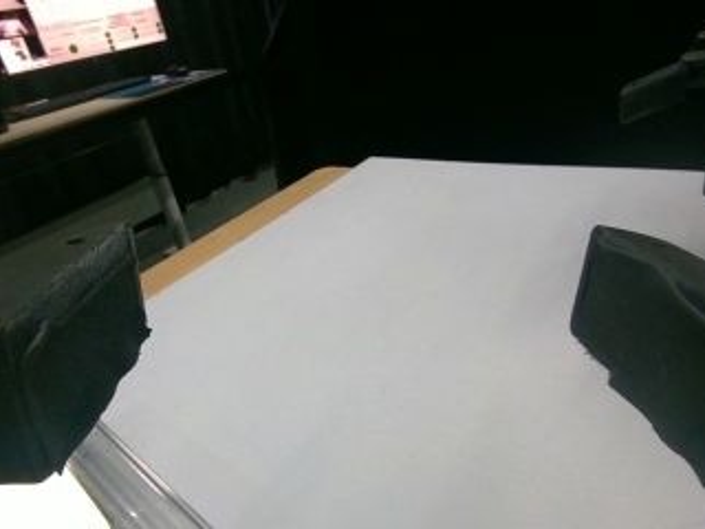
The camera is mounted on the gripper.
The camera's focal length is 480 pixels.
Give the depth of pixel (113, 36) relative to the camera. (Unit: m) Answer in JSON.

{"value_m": 1.593}

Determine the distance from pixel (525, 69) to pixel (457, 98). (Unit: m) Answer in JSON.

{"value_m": 0.207}

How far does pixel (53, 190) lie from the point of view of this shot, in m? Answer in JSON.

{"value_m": 1.807}

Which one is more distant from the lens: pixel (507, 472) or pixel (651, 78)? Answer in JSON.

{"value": "pixel (651, 78)"}

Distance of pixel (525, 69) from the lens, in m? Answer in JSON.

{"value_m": 1.150}

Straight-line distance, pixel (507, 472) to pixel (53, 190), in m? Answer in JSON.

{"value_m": 2.038}

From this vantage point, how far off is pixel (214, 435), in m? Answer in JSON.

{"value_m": 0.304}

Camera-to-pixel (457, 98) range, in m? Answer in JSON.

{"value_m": 1.316}

